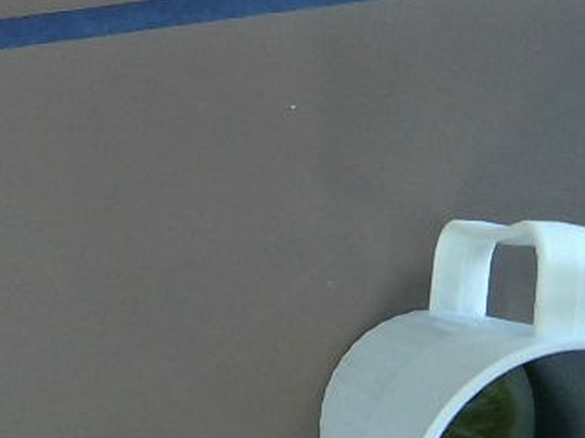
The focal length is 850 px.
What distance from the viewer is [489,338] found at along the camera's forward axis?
0.221 meters

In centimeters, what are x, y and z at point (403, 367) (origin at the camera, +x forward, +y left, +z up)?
(23.5, -3.0, -4.0)

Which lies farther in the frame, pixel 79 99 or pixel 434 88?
pixel 434 88

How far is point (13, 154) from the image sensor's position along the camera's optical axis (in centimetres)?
26.9

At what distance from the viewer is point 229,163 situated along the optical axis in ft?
0.924

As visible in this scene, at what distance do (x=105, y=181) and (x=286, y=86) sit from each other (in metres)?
0.068

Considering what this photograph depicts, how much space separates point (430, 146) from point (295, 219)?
2.06 inches

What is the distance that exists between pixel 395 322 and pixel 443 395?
7.2cm

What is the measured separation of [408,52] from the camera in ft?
0.963

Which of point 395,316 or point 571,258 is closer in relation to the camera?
point 571,258

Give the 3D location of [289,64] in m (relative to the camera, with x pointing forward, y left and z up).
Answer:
(0.286, 0.001, 0.052)

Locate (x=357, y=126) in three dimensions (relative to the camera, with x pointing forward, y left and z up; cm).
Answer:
(29.0, -2.2, 3.1)

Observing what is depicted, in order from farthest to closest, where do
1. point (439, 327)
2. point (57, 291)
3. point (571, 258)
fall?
1. point (57, 291)
2. point (439, 327)
3. point (571, 258)

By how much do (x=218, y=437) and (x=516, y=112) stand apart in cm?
14.9

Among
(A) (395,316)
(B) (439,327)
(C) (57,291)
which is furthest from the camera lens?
(A) (395,316)

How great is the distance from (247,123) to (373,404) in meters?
0.102

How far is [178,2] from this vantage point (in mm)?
279

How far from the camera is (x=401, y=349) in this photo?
0.246 m

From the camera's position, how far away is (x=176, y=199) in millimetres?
278

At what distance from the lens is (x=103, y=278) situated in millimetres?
273

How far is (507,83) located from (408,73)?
1.35 inches

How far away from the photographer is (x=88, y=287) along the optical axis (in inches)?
10.73
